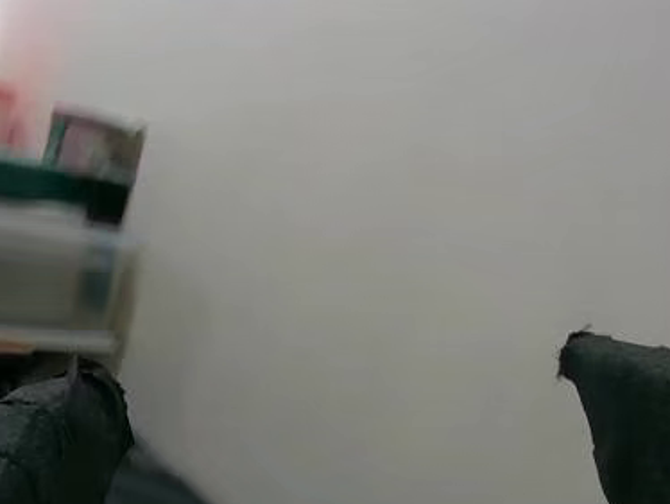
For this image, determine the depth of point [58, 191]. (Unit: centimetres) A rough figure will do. 92 centimetres
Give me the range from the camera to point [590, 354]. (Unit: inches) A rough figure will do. 4 inches
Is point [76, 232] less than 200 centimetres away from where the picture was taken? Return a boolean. True
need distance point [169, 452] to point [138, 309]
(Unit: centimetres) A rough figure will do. 20 centimetres
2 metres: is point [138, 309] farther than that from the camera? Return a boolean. False
